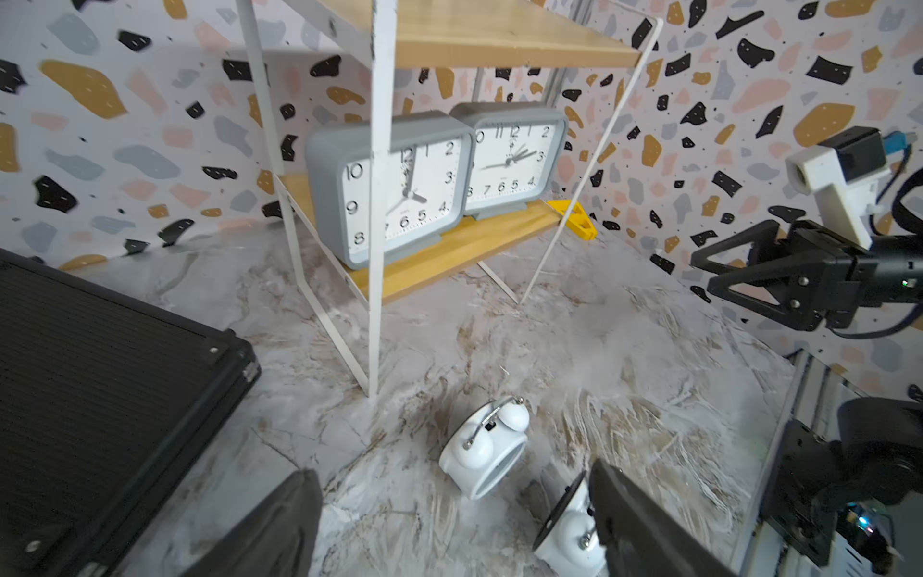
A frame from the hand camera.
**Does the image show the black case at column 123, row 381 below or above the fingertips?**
In the image, the black case at column 123, row 381 is above the fingertips.

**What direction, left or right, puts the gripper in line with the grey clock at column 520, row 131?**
Aligning the TCP with the grey clock at column 520, row 131 requires a shift to the right.

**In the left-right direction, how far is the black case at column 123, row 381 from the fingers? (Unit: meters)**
To line the gripper up with the black case at column 123, row 381, it needs to move 0.294 m to the left.

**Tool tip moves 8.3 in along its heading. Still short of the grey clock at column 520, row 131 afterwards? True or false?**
true

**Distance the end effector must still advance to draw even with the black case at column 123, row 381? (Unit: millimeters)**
Counting only the direction the gripper points, the black case at column 123, row 381 is ahead of the jaw tips by 162 mm.

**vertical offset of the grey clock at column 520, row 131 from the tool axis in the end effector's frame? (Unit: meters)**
The gripper's vertical error to the grey clock at column 520, row 131, expressed in its own frame, is 0.083 m up.

